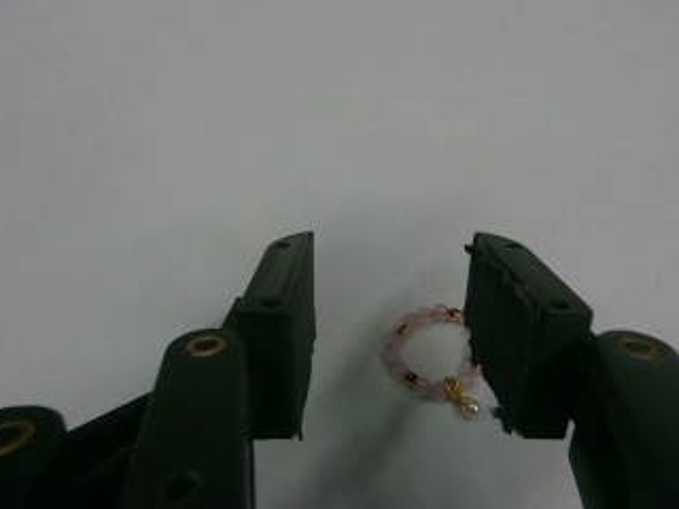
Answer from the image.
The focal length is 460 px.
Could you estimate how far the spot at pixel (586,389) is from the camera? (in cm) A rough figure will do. About 7 cm from the camera.
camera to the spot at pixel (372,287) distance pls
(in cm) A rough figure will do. Estimated at 14 cm.
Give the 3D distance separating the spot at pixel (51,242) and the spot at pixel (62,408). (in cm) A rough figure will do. About 6 cm.
